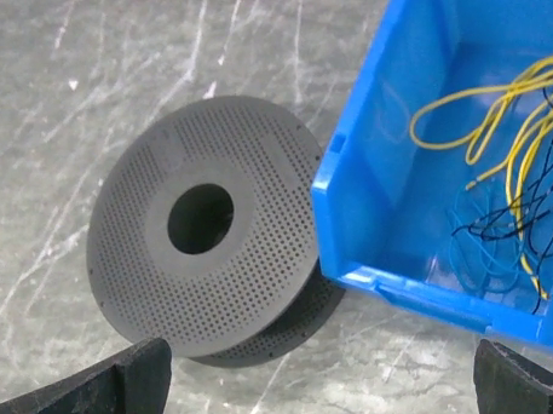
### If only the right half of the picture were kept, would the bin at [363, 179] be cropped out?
no

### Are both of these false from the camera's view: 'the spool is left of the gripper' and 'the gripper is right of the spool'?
no

